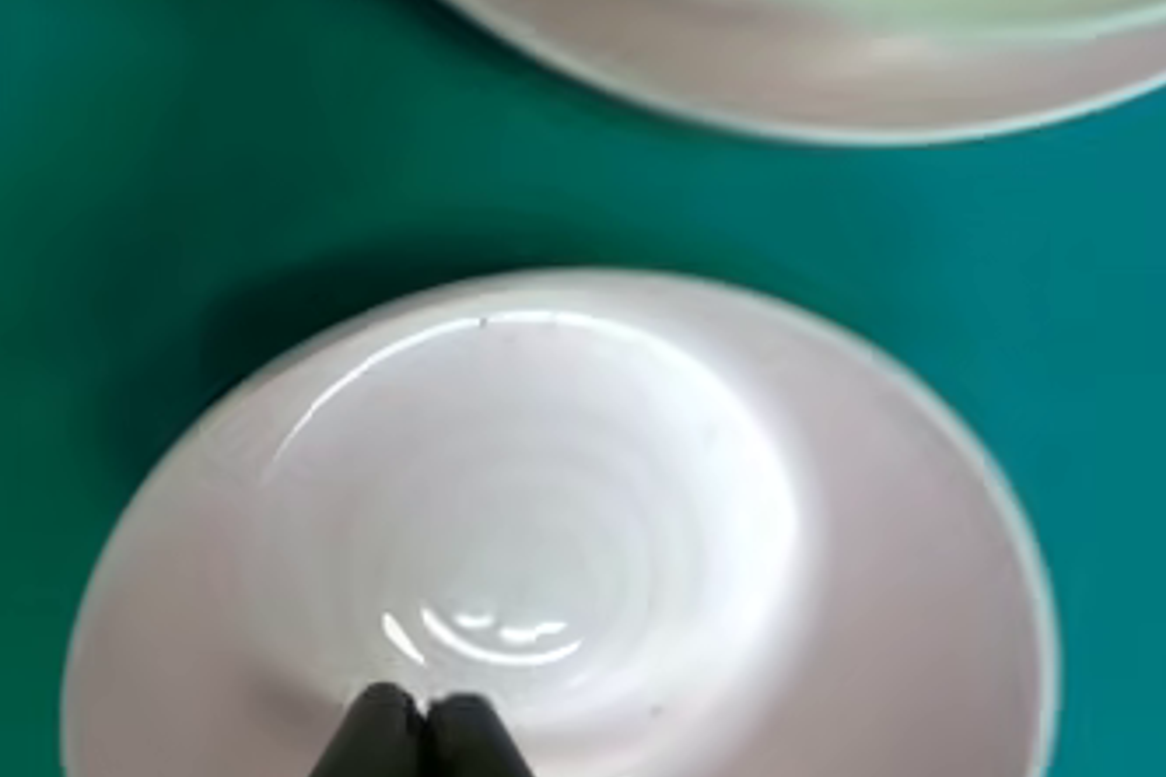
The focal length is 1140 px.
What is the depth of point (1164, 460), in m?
0.18
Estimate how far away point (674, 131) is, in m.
0.16
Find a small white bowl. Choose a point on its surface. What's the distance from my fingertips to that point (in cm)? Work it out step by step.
Where the fingertips would meet: pixel (417, 738), depth ~ 9.5 cm
Small white bowl: pixel (705, 582), depth ~ 17.7 cm
Forward = object depth - fingertip depth = 17.7 - 9.5 = 8.2 cm
Right of the fingertips ~ 4.4 cm
Down from the fingertips ~ 0.5 cm
Total distance = sqrt(forward**2 + right**2 + down**2) = sqrt(8.2**2 + 4.4**2 + 0.5**2) = 9.3 cm
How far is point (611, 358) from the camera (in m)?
0.17
